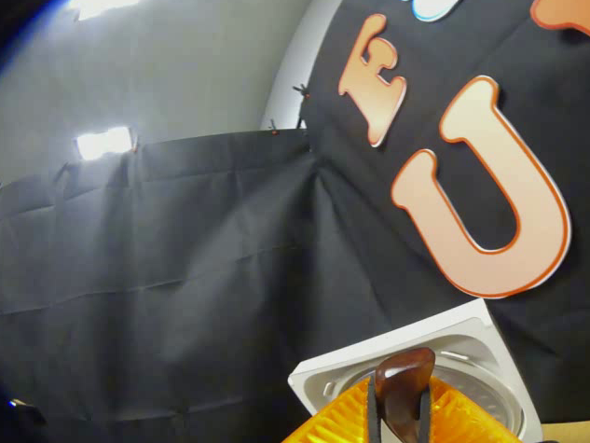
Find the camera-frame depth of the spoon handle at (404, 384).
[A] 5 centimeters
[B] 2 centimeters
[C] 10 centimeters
[C]
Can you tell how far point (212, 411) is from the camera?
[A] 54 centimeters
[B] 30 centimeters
[A]
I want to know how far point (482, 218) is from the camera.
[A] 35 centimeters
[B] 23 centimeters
[A]
